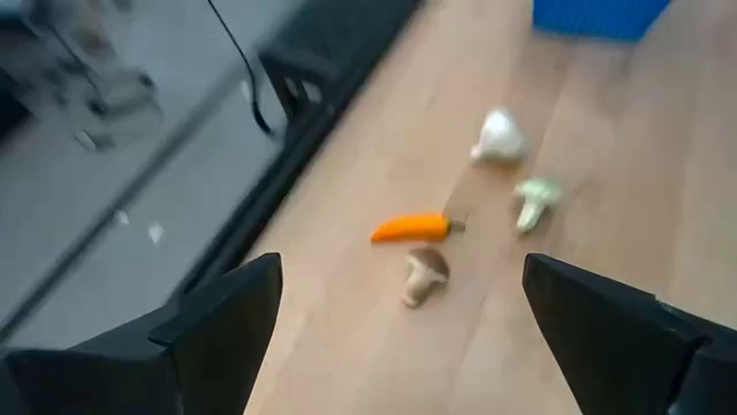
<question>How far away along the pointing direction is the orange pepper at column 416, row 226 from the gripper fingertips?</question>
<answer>5.3 in.</answer>
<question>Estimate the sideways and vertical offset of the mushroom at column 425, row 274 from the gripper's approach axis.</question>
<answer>0.9 in right and 2.5 in down.</answer>
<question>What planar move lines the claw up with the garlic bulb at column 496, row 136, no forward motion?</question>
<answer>3.0 in right and 0.6 in up.</answer>
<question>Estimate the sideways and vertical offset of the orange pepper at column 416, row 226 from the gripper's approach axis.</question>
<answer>0.8 in right and 1.6 in down.</answer>
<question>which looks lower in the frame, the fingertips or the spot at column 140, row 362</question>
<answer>The spot at column 140, row 362.</answer>
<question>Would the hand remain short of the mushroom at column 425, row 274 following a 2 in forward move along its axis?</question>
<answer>Yes.</answer>
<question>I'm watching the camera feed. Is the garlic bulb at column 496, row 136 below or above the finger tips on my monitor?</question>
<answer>Above.</answer>
